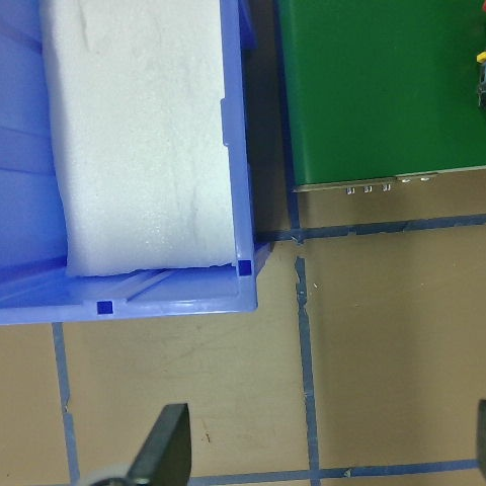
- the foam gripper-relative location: left 15.1 centimetres; up 18.2 centimetres; forward 26.3 centimetres
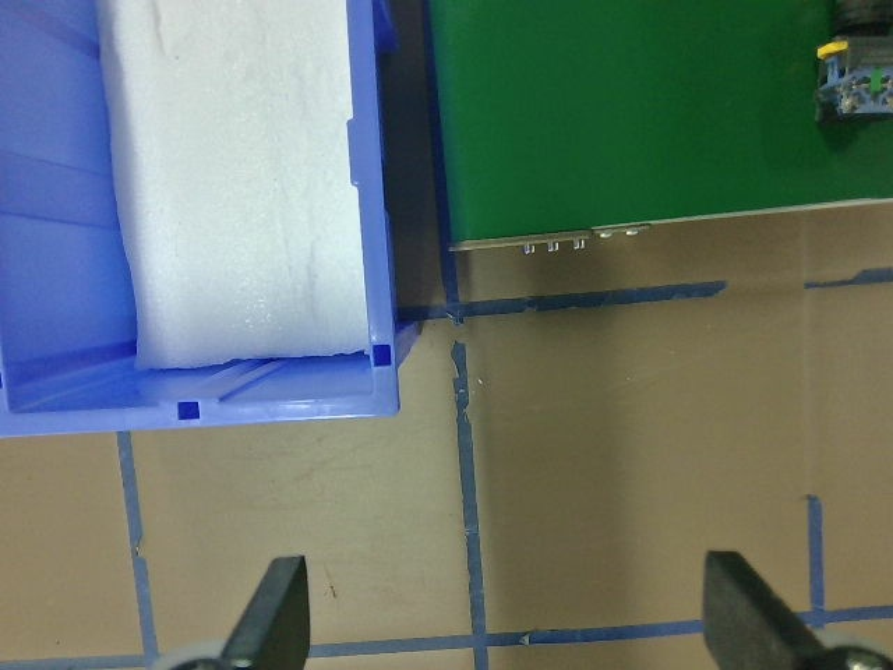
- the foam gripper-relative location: left 15.2 centimetres; up 18.1 centimetres; forward 26.0 centimetres
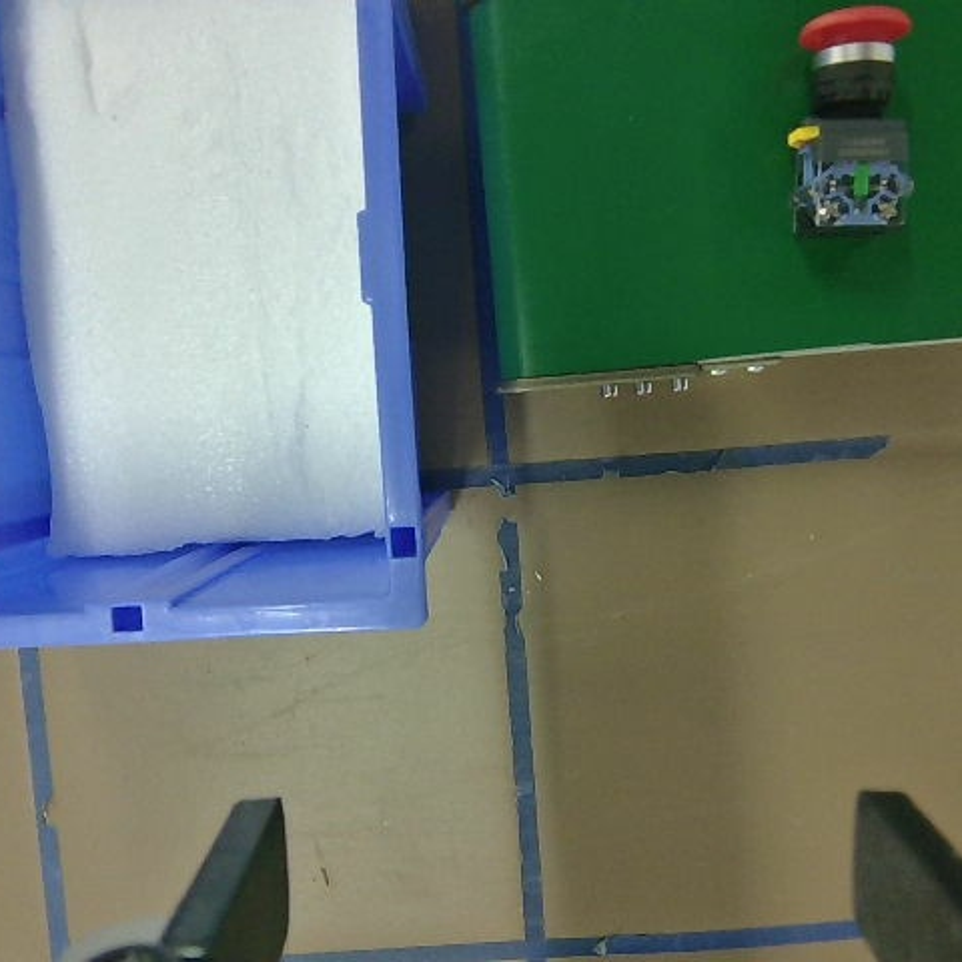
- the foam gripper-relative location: left 14.8 centimetres; up 18.3 centimetres; forward 26.7 centimetres
